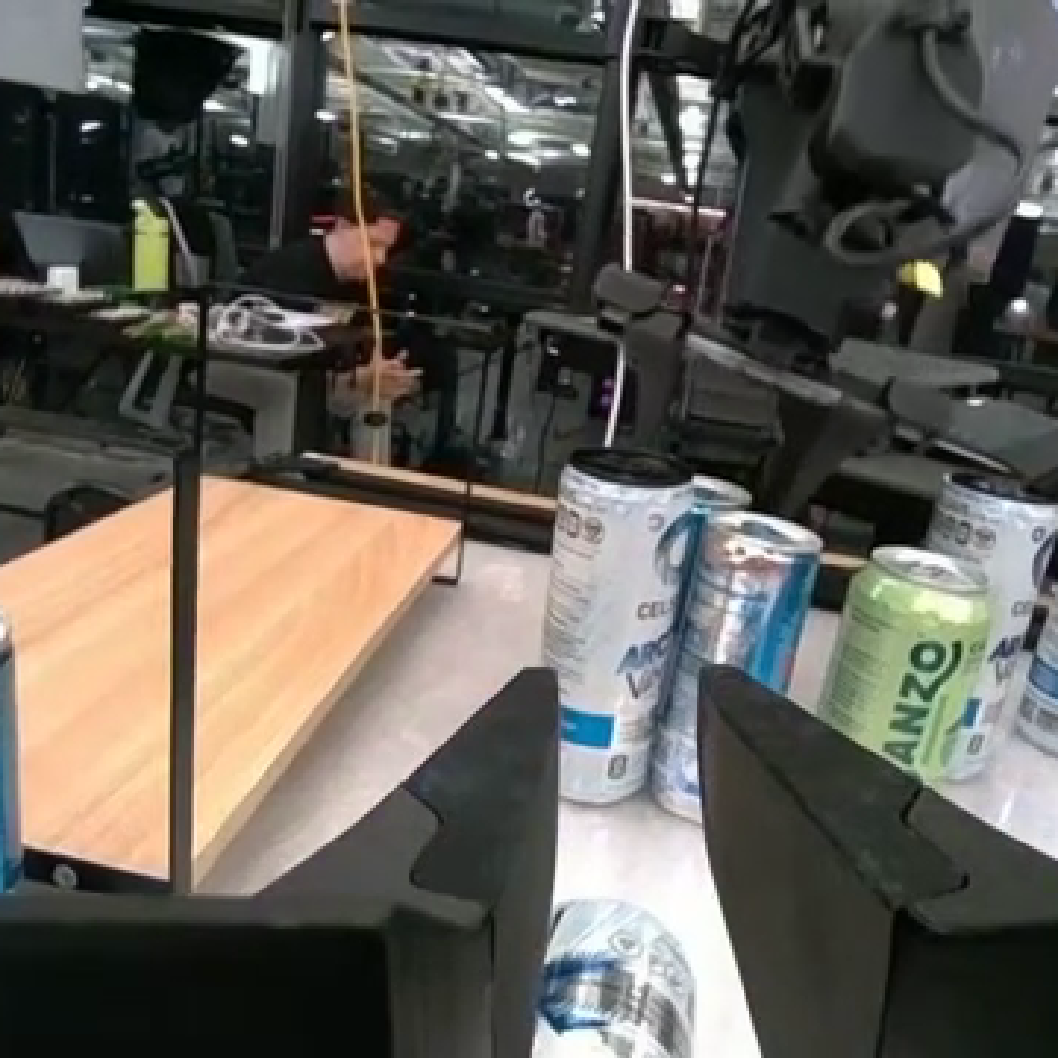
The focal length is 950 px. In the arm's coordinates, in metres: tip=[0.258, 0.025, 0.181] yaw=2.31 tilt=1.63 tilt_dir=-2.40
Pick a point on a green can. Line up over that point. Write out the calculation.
Green can: pixel (915, 627)
Spot straight below the gripper: below the image
Error right in the image ≈ 0.177 m
Error up in the image ≈ 0.300 m
Image right, in the arm's axes = (cos(yaw), sin(yaw)) = (cos(2.31), sin(2.31)) = (-0.674, 0.739)
Image up, in the arm's axes = (-sin(yaw), cos(yaw)) = (-0.739, -0.674)
Move = error right * image right + error up * image up = 0.177 * (-0.674, 0.739) + 0.300 * (-0.739, -0.674) = (-0.341, -0.071) m
Goal = tip + move = (0.258, 0.025) + (-0.341, -0.071) = (-0.083, -0.046) m
Distance to move = sqrt((-0.341)^2 + (-0.071)^2) = 0.348 m
Lined up before moving (within 0.02 m)? 0.348 >= 0.02, so no
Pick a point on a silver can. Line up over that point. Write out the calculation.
Silver can: pixel (621, 533)
Spot straight below the gripper: below the image
Error right in the image ≈ 0.034 m
Error up in the image ≈ 0.269 m
Image right, in the arm's axes = (cos(yaw), sin(yaw)) = (cos(2.31), sin(2.31)) = (-0.674, 0.739)
Image up, in the arm's axes = (-sin(yaw), cos(yaw)) = (-0.739, -0.674)
Move = error right * image right + error up * image up = 0.034 * (-0.674, 0.739) + 0.269 * (-0.739, -0.674) = (-0.222, -0.156) m
Goal = tip + move = (0.258, 0.025) + (-0.222, -0.156) = (0.036, -0.131) m
Distance to move = sqrt((-0.222)^2 + (-0.156)^2) = 0.271 m
Lined up before moving (within 0.02 m)? 0.271 >= 0.02, so no
